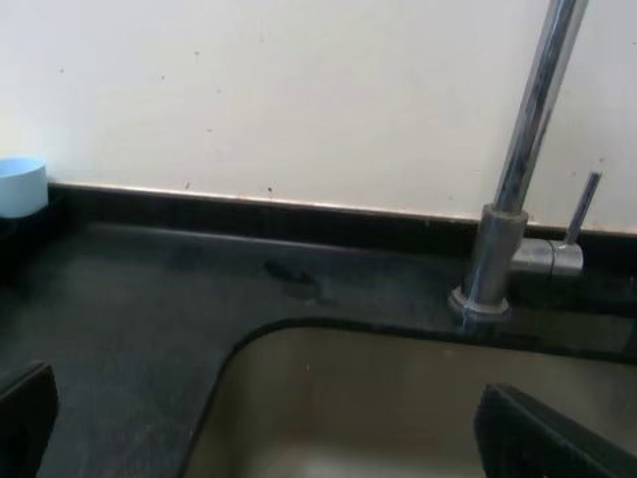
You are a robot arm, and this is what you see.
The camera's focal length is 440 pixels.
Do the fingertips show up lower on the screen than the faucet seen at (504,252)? yes
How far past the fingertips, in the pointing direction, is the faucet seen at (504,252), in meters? roughly 0.264 meters
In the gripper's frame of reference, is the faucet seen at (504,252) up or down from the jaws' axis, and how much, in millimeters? down: 111 millimeters
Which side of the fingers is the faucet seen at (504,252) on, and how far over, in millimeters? right: 204 millimeters
